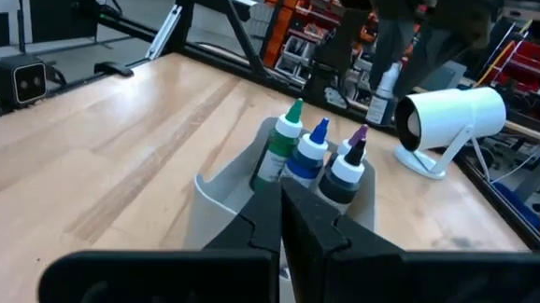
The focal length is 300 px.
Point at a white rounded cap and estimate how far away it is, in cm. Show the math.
Pixel: (289, 129)
Opposite edges: (276, 121), (300, 132)
Span in the image = sqrt((300 - 276)**2 + (132 - 121)**2) = 26 px
Real span ~ 2.7 cm
Distance = focal length * real span / span in the image = 300 * 2.7 / 26 = 31.2 cm
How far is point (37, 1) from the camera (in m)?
2.309
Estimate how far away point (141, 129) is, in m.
0.400
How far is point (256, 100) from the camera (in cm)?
63.2
